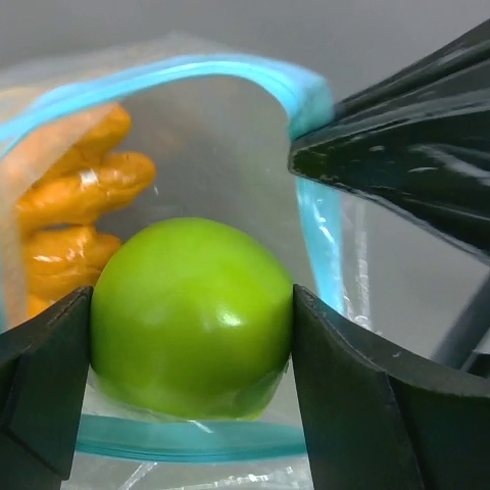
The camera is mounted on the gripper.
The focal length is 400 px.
Operator: A hand sweeping in sideways from the left side of the frame would come level with which one first, the light-blue zip strip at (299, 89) or the round green fruit at (193, 296)?
Robot: The round green fruit.
Operator: Which side of the round green fruit at (193, 296) needs a block so the light-blue zip strip can't slide sideways into it, left or right, from the camera's view?
Robot: Right.
Operator: Measuring distance in pixels from the image's bottom edge, which of the light-blue zip strip or the round green fruit at (193, 296) is closer?
Robot: The round green fruit.
